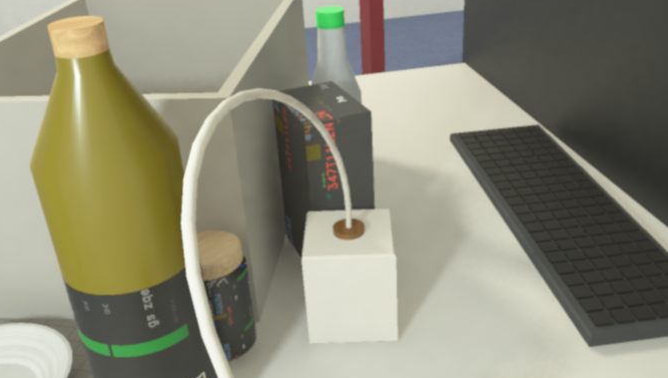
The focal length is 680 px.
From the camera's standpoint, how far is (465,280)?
0.667 meters

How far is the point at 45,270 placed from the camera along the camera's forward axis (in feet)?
2.045

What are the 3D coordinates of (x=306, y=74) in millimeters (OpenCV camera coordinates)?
(-37, -155, 916)

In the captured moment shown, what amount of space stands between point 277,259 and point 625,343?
342mm

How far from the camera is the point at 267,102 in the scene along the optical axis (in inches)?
26.25

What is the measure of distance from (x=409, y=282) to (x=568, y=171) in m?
0.281

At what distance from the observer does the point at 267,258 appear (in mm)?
665

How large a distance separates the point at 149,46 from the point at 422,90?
0.455 m

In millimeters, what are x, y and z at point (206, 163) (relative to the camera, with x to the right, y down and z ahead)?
(-104, -20, 554)

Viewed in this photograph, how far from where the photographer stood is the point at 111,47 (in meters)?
0.927

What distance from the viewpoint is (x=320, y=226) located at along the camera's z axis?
0.596 metres

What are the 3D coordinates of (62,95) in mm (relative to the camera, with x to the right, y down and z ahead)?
(-153, -52, 382)

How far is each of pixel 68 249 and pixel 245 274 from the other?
181 millimetres

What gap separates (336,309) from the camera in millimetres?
578

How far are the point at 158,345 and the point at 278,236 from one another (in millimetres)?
288

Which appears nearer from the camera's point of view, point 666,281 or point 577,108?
point 666,281

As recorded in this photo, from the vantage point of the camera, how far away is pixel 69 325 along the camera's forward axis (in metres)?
0.641

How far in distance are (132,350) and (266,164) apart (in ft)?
0.870

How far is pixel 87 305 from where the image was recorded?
42.5 cm
